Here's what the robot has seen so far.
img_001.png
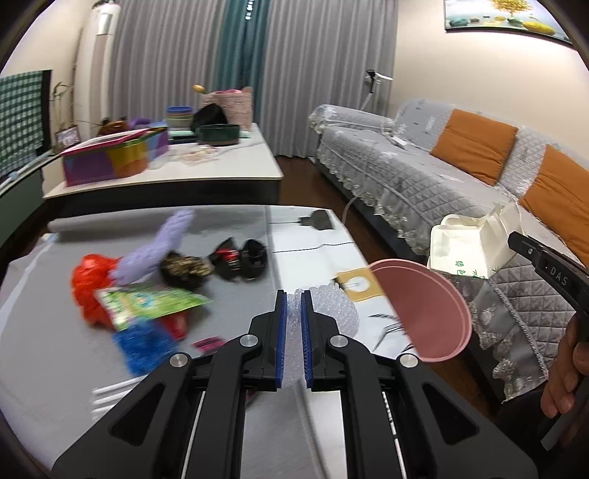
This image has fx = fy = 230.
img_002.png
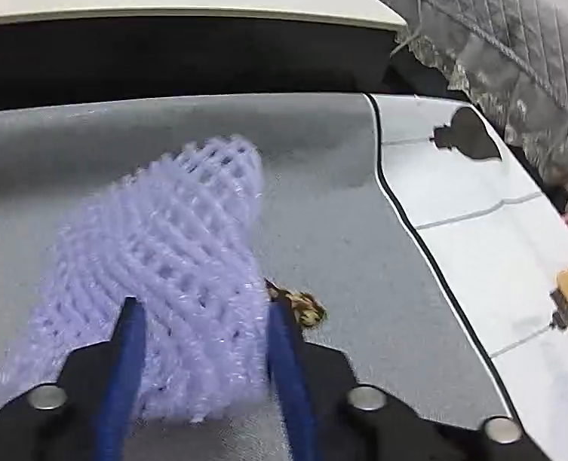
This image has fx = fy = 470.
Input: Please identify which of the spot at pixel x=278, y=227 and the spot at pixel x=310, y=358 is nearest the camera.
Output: spot at pixel x=310, y=358
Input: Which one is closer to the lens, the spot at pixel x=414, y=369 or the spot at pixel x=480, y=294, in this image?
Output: spot at pixel x=414, y=369
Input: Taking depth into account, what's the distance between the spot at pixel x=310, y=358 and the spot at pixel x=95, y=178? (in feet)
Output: 0.6
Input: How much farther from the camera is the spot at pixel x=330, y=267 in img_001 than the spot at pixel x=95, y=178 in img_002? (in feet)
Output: 0.3
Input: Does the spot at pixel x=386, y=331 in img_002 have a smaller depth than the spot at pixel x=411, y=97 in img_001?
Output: Yes.
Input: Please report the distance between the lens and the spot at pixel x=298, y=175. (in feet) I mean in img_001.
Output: 5.7
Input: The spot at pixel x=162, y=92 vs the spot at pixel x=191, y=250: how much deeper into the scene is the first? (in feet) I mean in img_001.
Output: 3.8
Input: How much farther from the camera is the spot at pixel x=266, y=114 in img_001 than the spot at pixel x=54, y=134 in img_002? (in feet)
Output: 5.6
